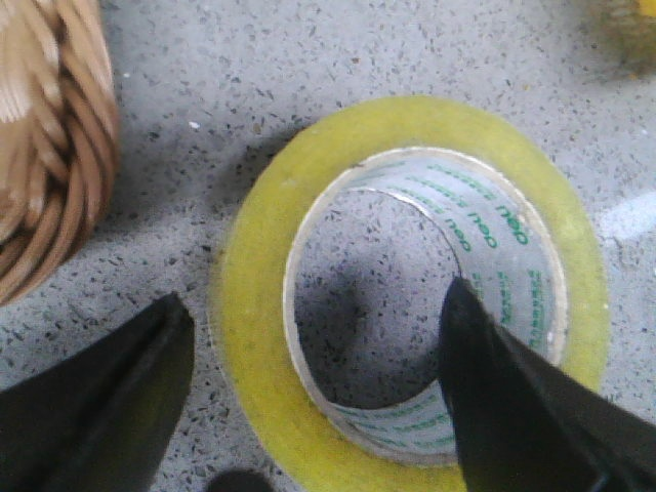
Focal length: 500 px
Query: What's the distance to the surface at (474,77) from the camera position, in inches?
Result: Roughly 7.9 in from the viewpoint.
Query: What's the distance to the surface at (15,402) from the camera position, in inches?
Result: Roughly 2.7 in from the viewpoint.
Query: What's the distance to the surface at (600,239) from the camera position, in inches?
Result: Roughly 8.2 in from the viewpoint.
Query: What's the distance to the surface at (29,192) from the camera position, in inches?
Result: Roughly 3.6 in from the viewpoint.
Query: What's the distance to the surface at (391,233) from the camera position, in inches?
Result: Roughly 7.1 in from the viewpoint.
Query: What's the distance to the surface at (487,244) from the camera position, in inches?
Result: Roughly 6.3 in from the viewpoint.
